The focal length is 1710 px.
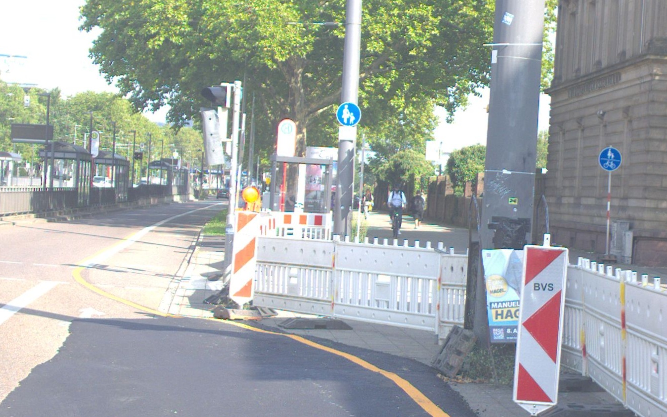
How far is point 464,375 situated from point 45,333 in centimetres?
503

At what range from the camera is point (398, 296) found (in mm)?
19553

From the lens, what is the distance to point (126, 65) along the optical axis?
224 feet

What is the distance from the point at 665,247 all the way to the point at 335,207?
8.44 metres

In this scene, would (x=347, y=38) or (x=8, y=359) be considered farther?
(x=347, y=38)

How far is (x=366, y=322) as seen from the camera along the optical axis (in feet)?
67.0

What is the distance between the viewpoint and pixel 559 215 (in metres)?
58.6

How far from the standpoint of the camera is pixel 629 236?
4466 centimetres

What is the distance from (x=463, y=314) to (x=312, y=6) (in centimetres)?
3848

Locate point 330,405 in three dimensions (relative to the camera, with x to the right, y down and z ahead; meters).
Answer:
(-0.02, 1.39, 12.16)

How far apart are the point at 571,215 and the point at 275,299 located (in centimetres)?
3494

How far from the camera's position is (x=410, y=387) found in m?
13.1

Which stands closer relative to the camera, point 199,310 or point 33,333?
point 33,333

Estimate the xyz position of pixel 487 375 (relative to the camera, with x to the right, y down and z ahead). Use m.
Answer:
(1.34, 1.45, 14.84)

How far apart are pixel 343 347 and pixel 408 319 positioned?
3.04m

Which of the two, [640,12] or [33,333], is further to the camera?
[640,12]

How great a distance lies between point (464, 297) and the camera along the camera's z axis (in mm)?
18389

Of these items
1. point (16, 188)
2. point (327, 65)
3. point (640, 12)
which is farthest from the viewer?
point (327, 65)

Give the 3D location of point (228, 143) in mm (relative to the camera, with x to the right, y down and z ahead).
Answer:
(-1813, -1120, 29739)

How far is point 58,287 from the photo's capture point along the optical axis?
23716 millimetres

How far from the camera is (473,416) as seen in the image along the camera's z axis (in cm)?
1147

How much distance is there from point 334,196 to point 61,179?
20755 millimetres

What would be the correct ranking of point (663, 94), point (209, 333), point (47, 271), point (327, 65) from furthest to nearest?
1. point (327, 65)
2. point (663, 94)
3. point (47, 271)
4. point (209, 333)
